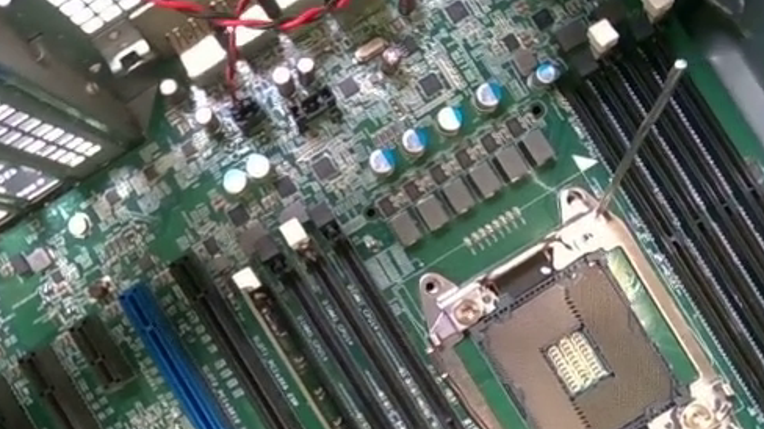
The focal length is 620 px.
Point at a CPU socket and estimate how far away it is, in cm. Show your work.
Location: (586, 360)
Edge pixels: (479, 426), (680, 307)
Size in pixels = √((680 - 479)² + (426 - 307)²) = 234 px
Physical size ≈ 7.9 cm
Depth = focal length · physical size / size in pixels = 620 · 7.9 / 234 = 20.9 cm
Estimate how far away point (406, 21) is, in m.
0.212
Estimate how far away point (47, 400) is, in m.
0.207
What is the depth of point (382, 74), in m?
0.212
